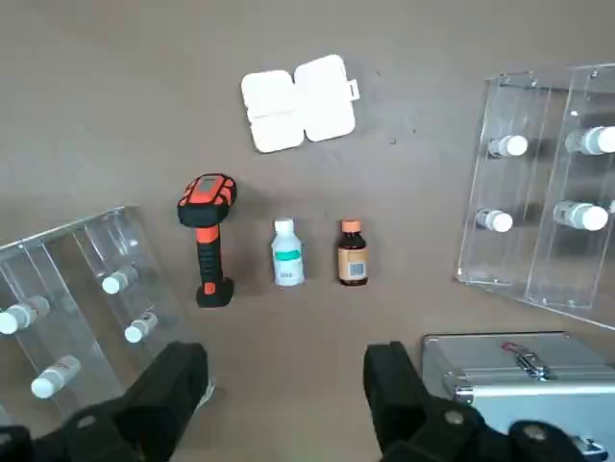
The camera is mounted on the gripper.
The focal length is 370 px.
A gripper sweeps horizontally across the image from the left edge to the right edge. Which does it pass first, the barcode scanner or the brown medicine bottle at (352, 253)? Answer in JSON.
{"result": "the barcode scanner"}

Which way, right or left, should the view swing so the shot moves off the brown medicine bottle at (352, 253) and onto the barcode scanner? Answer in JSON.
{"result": "left"}

